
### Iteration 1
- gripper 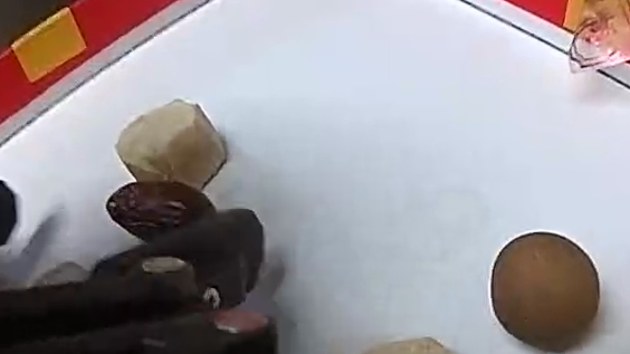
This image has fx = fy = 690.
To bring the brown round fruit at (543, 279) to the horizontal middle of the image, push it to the left.

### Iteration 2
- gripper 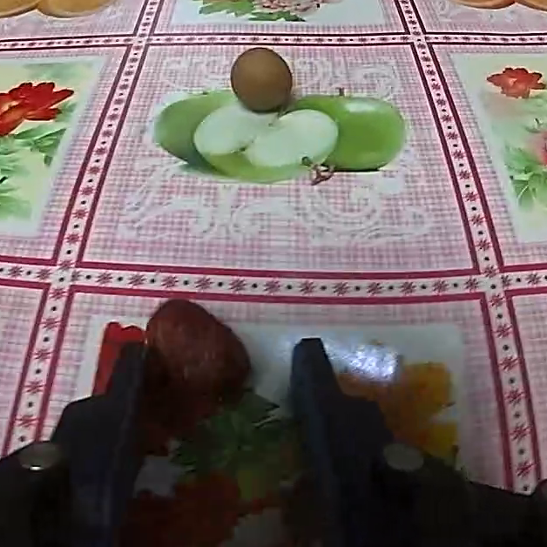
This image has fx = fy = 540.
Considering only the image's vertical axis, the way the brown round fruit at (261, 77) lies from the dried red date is up.
